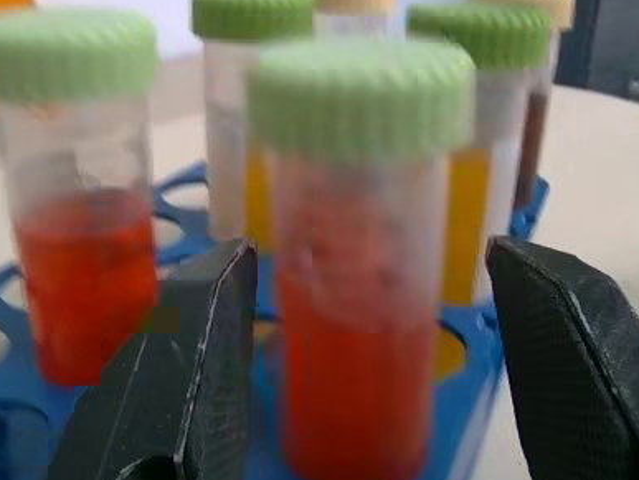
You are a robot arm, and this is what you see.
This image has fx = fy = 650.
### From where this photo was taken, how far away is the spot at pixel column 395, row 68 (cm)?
9.3 cm, roughly.

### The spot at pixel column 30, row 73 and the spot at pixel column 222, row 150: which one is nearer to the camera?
The closer one is the spot at pixel column 30, row 73.

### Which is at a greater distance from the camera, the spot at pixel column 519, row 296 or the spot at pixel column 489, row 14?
The spot at pixel column 489, row 14 is the farther one.

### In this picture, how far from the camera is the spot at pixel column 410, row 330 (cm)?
Close to 10.4 cm.

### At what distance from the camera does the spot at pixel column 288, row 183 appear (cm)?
The camera is 10.3 cm from the spot at pixel column 288, row 183.

